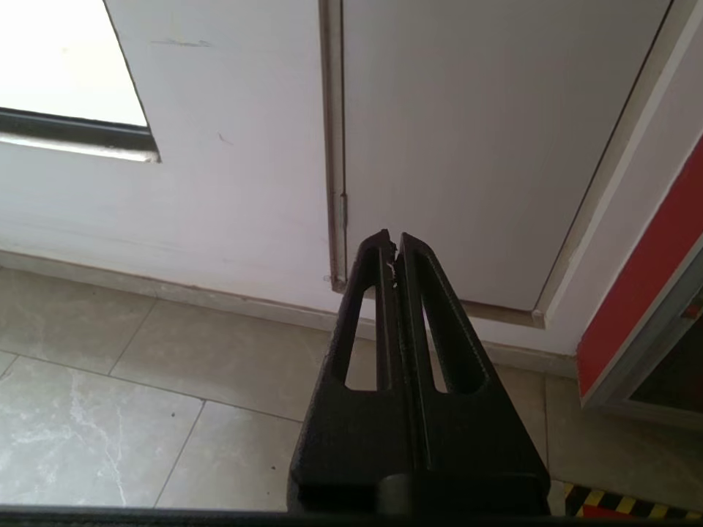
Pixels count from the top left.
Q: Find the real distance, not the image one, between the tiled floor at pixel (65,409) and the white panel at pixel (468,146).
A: It's about 1163 mm.
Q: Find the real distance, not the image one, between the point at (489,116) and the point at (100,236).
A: It's about 1072 mm.
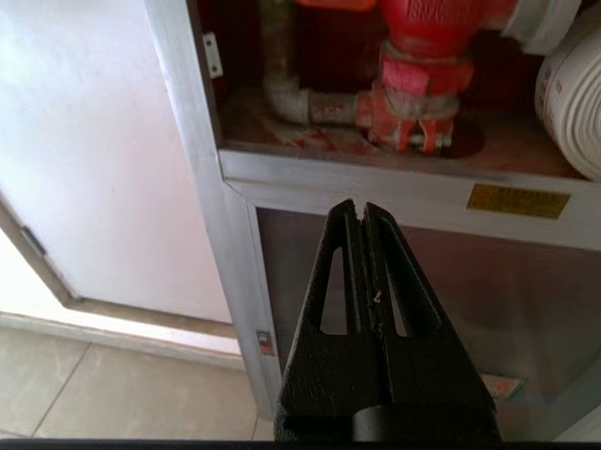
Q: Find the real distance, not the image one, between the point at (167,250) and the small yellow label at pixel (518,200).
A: It's about 763 mm.
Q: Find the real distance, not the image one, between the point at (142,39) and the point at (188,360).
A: It's about 961 mm.
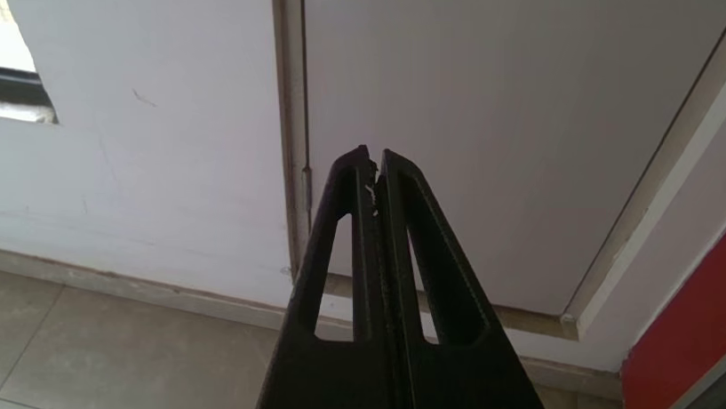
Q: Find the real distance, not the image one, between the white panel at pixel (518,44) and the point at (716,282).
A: It's about 434 mm.
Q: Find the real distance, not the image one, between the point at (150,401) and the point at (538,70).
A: It's about 945 mm.
